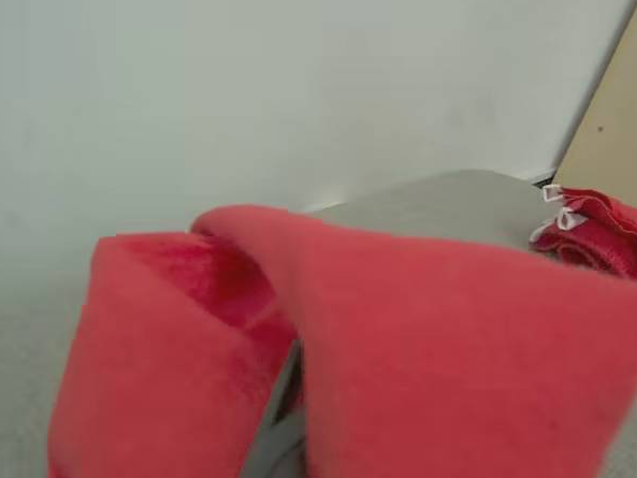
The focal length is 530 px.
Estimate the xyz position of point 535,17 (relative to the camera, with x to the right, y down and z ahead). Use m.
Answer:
(0.380, -0.386, 0.958)

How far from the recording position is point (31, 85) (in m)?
0.49

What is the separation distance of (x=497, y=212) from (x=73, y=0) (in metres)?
0.44

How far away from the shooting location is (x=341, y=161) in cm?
81.8

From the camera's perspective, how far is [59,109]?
520 millimetres

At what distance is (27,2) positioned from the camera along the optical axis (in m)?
0.47

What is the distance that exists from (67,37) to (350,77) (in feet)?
1.23

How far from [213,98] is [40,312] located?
375mm

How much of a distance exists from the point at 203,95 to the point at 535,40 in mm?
678

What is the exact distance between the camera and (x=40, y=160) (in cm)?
52.7

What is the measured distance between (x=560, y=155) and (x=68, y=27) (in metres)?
1.15

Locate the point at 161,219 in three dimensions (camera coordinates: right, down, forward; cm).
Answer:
(-19.1, -2.3, 64.9)

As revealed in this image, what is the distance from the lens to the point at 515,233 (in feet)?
1.60

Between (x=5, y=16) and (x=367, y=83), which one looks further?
(x=367, y=83)

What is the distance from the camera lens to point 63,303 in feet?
1.06

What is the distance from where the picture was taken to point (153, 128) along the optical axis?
1.937ft

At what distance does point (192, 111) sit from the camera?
614 millimetres

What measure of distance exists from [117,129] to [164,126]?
0.05 meters

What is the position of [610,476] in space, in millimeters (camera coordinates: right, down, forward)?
(158, 127, 266)
